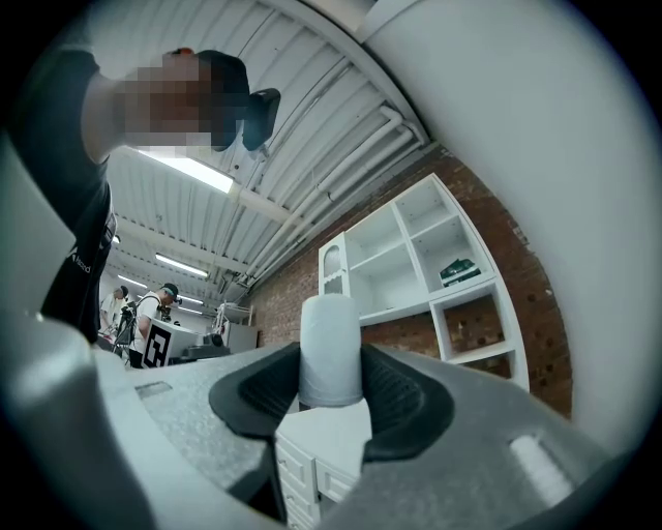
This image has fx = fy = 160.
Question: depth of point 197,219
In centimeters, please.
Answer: Point 197,219 sits about 216.6 centimeters away.

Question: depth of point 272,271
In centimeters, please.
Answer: Point 272,271 sits about 304.1 centimeters away.

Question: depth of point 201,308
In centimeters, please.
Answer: Point 201,308 sits about 519.1 centimeters away.

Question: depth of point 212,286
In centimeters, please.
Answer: Point 212,286 sits about 433.0 centimeters away.

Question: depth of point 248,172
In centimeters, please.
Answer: Point 248,172 sits about 163.2 centimeters away.

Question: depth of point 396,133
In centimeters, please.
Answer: Point 396,133 sits about 114.6 centimeters away.

